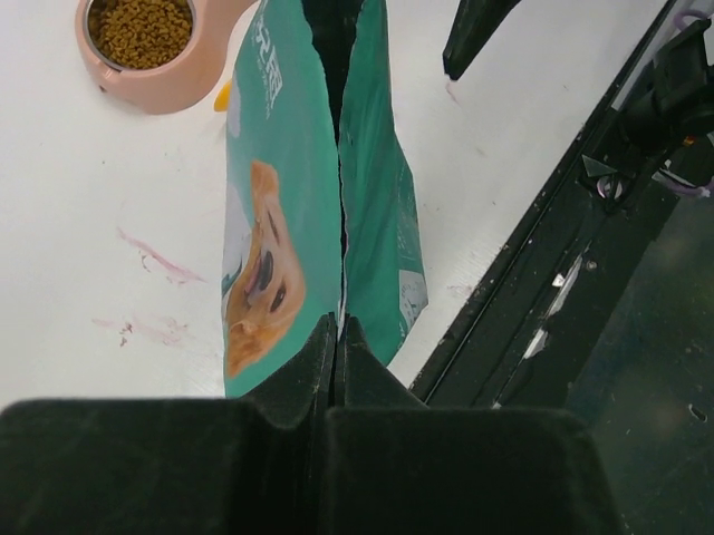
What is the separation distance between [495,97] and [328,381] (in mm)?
532

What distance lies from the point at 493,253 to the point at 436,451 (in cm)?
49.6

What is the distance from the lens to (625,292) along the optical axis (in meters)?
0.504

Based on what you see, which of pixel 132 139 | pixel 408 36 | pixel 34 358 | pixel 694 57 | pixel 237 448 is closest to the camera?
pixel 237 448

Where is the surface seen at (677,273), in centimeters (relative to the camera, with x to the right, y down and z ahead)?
(37.6, 0.1, 51.1)

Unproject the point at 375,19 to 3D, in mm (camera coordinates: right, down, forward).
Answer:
(5, -82, 140)

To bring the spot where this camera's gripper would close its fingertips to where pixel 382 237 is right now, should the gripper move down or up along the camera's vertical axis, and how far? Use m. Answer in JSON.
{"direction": "up", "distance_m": 0.033}

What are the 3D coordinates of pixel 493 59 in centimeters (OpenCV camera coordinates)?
(16.8, -26.8, 54.4)

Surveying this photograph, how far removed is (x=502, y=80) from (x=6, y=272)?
0.616m

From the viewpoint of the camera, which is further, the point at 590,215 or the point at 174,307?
the point at 590,215

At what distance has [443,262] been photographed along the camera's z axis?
1.637 ft

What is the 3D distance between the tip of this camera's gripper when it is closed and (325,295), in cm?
1.4

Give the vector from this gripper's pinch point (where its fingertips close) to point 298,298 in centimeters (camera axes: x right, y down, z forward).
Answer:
(-1.9, -0.8, 3.4)

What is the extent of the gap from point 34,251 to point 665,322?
0.719 meters

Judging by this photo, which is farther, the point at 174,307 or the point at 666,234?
the point at 666,234

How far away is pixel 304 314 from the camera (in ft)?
0.577

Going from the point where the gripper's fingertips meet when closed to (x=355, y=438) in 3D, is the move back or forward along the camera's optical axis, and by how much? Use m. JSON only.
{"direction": "back", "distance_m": 0.117}

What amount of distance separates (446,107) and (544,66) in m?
0.142

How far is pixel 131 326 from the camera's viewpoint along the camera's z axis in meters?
0.470

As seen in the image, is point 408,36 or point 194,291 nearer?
point 194,291

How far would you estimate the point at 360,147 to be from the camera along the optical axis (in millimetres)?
149

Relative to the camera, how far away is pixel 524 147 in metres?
0.527

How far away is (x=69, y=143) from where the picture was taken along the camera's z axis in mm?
498

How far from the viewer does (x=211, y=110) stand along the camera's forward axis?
513 mm

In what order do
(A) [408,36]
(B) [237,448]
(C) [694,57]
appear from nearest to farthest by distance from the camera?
1. (B) [237,448]
2. (C) [694,57]
3. (A) [408,36]

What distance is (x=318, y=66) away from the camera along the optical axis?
0.140 metres

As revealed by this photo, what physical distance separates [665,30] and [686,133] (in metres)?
0.220
